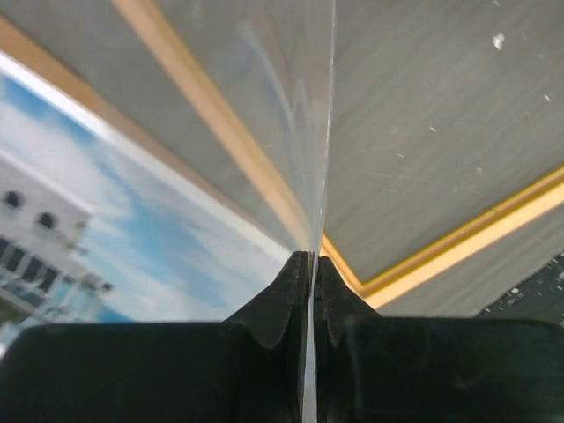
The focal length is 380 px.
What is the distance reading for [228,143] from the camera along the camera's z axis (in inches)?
13.33

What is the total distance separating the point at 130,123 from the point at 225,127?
83 mm

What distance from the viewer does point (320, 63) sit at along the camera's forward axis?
12.21 inches

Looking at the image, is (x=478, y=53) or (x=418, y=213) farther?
(x=418, y=213)

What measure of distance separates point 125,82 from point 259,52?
11.8cm

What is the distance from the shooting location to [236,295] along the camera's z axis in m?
0.383

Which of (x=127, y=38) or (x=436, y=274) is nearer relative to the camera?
(x=127, y=38)

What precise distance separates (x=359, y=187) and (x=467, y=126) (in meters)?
0.105

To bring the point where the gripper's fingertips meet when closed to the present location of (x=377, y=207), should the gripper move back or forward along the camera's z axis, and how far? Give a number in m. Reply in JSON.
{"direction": "forward", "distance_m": 0.193}

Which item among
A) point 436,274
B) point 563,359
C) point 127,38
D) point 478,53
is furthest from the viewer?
point 436,274

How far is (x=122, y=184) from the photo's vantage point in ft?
1.182

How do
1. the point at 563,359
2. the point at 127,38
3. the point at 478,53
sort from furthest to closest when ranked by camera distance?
1. the point at 127,38
2. the point at 478,53
3. the point at 563,359

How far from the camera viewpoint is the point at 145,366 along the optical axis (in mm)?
32

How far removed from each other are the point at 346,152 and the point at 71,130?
0.242 m

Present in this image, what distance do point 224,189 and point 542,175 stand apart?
0.285 metres

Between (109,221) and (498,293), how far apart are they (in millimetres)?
381

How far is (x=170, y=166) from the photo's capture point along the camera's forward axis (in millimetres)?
351

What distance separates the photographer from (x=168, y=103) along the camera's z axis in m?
0.335

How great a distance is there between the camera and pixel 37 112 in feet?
1.142

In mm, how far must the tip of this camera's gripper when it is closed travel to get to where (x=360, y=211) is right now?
206

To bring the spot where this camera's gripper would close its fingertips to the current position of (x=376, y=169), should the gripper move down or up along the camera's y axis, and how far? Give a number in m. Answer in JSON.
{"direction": "up", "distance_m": 0.056}

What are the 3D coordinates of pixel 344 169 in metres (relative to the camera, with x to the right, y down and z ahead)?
(0.056, -0.037, 0.335)

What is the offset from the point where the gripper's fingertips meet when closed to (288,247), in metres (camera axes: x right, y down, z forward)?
(-0.004, 0.015, 0.212)

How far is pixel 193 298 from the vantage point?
0.389 m

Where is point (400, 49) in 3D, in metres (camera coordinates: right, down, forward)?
(0.096, -0.130, 0.299)

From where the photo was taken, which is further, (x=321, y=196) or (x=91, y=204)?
(x=91, y=204)

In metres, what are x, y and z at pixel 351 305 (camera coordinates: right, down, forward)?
(0.017, 0.023, 0.090)
